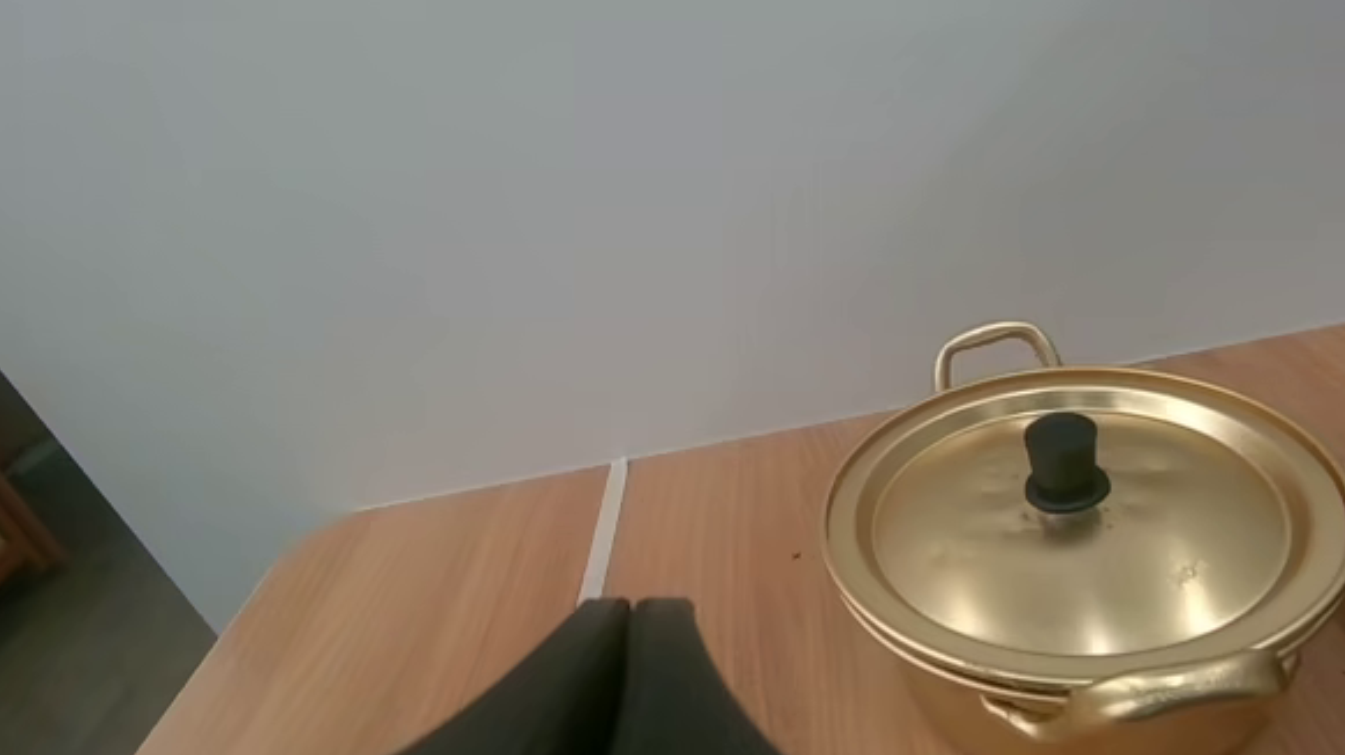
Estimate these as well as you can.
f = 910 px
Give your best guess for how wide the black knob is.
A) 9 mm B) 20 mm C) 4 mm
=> B) 20 mm
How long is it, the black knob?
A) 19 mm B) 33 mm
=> B) 33 mm
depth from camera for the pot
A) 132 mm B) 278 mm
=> B) 278 mm
